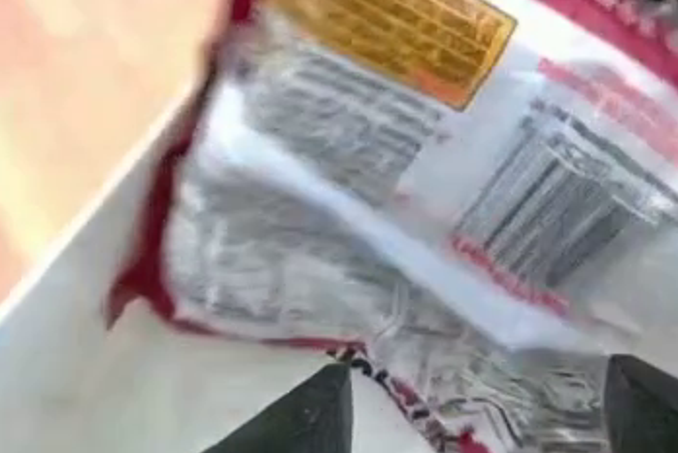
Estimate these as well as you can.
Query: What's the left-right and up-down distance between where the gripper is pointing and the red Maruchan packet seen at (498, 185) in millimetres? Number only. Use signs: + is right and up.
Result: 2, 38
